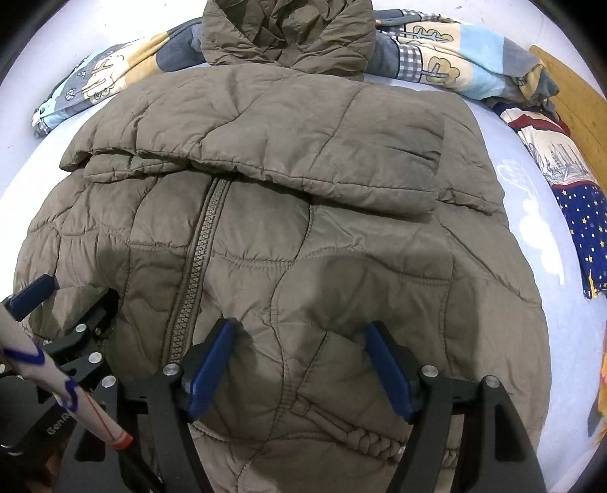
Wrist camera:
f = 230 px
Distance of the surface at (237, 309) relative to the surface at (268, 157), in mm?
77 mm
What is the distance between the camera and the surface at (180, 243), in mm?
118 mm
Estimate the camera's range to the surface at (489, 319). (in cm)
10.6 cm
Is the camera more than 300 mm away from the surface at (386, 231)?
nope
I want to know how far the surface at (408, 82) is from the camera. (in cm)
34.3 cm
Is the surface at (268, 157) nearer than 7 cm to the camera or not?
nope
